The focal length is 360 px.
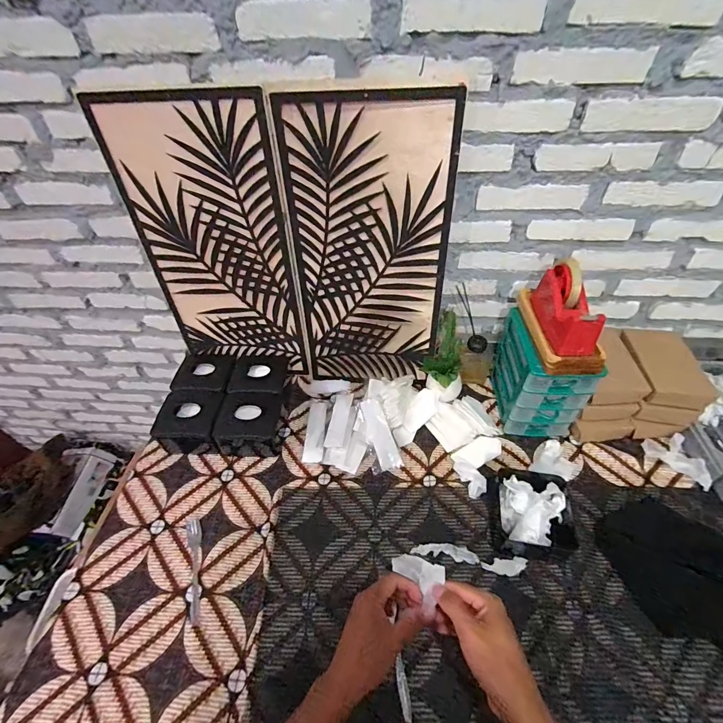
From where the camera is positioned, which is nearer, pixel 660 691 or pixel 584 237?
pixel 660 691

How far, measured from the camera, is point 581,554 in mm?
616

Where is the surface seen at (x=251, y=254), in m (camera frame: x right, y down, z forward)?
(-0.224, -0.218, 0.742)

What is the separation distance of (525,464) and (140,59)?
973 millimetres

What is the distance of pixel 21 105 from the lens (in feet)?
1.992

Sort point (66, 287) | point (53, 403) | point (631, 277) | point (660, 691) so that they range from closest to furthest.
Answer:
point (660, 691) < point (631, 277) < point (66, 287) < point (53, 403)

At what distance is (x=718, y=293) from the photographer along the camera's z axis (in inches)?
30.61

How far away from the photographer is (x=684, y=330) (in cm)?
85.1

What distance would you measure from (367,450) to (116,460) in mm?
1242

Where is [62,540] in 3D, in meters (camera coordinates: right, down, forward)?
(-1.026, 0.615, 1.249)

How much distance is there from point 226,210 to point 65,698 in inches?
31.76

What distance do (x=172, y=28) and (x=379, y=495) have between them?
2.723 ft

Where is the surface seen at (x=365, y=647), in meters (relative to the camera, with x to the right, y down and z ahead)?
(0.004, 0.319, 0.405)

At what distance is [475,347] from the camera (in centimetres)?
83.1

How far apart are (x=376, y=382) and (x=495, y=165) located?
0.488 meters

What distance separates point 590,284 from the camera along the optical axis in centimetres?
78.3

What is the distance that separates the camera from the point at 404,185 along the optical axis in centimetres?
63.3

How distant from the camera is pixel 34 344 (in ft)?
3.566

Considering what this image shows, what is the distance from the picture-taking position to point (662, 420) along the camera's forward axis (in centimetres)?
73.9

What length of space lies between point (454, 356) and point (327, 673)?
0.610 metres

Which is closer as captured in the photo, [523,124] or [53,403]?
[523,124]

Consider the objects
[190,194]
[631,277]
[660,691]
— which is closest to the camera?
[660,691]

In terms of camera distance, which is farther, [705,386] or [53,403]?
[53,403]
